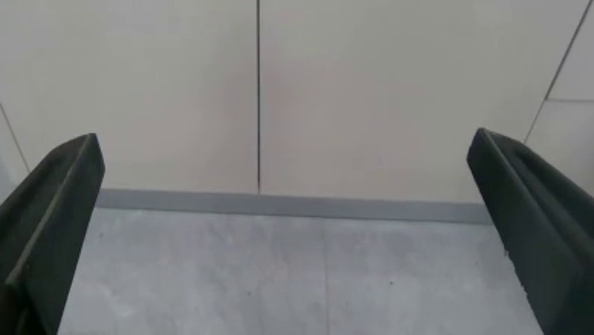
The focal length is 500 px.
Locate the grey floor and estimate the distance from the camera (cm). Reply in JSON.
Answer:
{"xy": [254, 302], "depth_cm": 85.7}

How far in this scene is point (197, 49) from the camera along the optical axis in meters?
0.680

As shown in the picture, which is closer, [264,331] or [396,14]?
[396,14]

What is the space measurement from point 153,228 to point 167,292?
160mm

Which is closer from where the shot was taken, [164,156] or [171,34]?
[171,34]

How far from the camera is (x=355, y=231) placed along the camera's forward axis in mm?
993

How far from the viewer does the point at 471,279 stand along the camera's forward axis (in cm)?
91.2

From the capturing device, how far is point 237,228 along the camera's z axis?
3.224 feet

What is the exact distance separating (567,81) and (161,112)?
59.3 cm

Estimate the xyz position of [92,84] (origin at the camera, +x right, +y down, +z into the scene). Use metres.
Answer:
(-0.311, -0.126, 0.719)

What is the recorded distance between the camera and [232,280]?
891 mm

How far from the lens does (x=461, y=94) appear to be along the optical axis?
2.404 ft

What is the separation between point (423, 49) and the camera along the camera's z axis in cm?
68.3

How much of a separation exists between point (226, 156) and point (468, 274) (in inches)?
19.11

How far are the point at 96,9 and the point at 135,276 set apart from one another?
48.1 cm

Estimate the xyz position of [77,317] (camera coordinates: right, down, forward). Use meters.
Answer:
(-0.379, 0.257, 0.810)

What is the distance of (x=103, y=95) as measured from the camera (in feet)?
2.402

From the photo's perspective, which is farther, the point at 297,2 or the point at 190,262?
the point at 190,262
